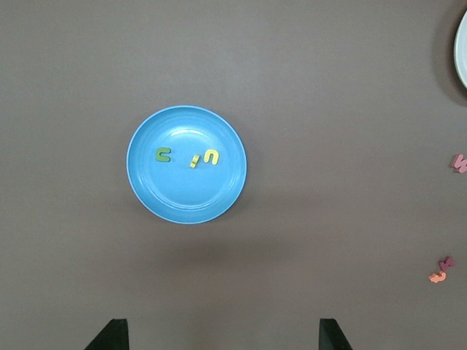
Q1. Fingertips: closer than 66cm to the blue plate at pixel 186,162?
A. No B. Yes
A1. B

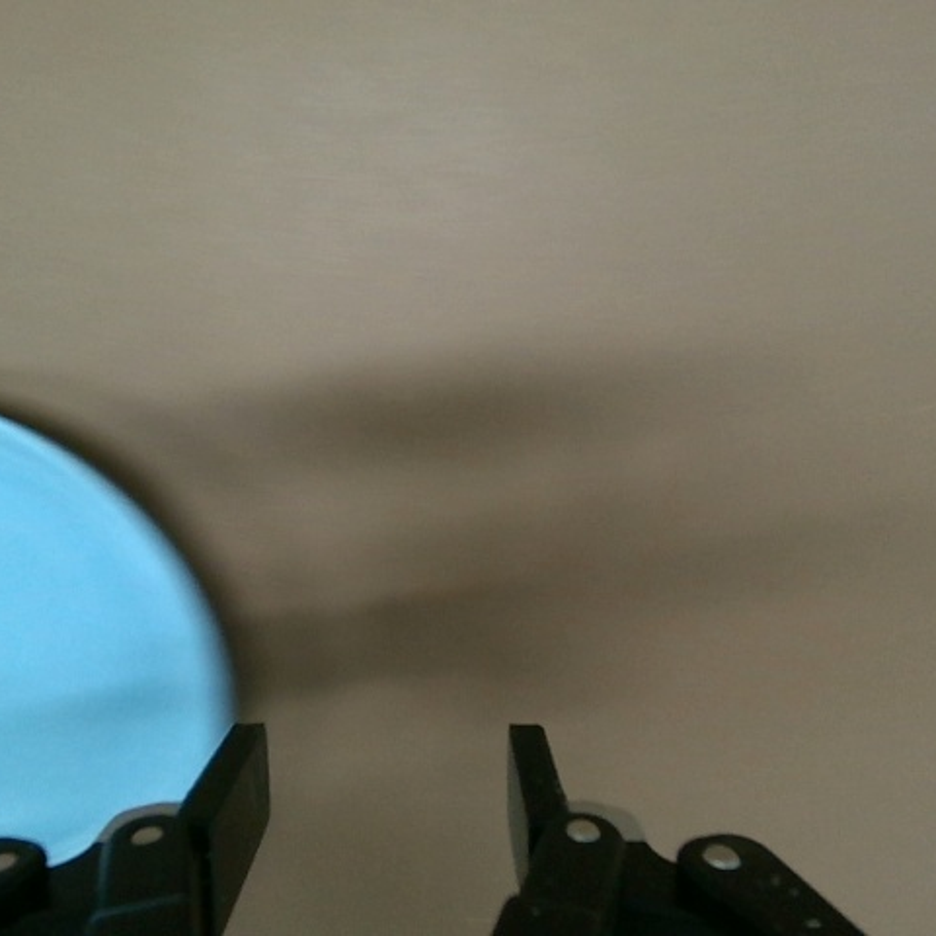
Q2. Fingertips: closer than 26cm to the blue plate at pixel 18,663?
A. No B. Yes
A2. B

